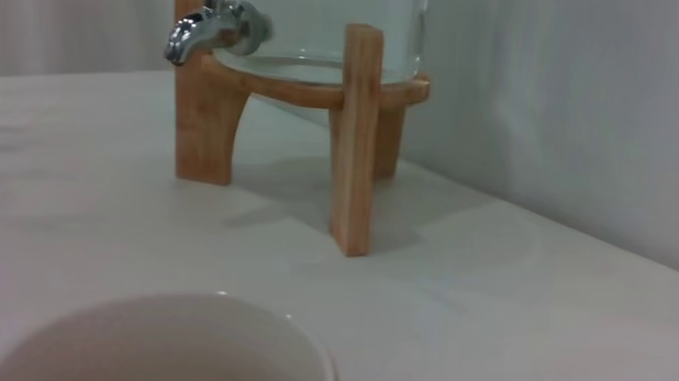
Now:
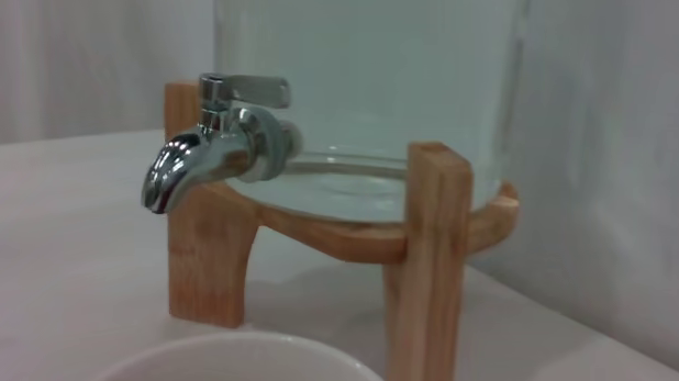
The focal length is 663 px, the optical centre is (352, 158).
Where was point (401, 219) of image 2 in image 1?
[341, 81]
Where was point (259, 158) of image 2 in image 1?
[244, 38]
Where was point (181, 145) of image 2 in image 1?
[189, 20]
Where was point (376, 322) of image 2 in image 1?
[331, 187]
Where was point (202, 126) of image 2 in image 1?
[205, 7]
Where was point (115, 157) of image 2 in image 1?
[123, 88]
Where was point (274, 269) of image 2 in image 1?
[255, 158]
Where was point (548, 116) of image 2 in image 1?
[466, 38]
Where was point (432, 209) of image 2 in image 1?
[357, 64]
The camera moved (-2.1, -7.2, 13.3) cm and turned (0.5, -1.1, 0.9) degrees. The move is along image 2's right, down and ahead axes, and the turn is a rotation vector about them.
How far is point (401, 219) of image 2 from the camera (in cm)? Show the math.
In image 1: (341, 81)
Lens distortion: small
Without the rotation = (341, 81) rotated by (-0.5, 1.1, -0.9) degrees = (353, 87)
Parallax in y = 87 - 219 = -132 px
Pixels from centre = 87 - 158 = -71 px
Depth = (focal length · move down - pixels from centre · move ahead) / parallax = (663 · (-7.2) - (-71) · 13.3) / (-132) = (-4773.6 - (-944.3)) / (-132) = -3829.3 / (-132) = 29.0 cm
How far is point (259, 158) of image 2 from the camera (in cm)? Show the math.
In image 1: (244, 38)
Lens distortion: small
Without the rotation = (244, 38) rotated by (-0.5, 1.1, -0.9) degrees = (255, 46)
Parallax in y = 46 - 158 = -112 px
Pixels from centre = 46 - 158 = -112 px
Depth = (focal length · move down - pixels from centre · move ahead) / parallax = (663 · (-7.2) - (-112) · 13.3) / (-112) = (-4773.6 - (-1489.6)) / (-112) = -3284 / (-112) = 29.3 cm
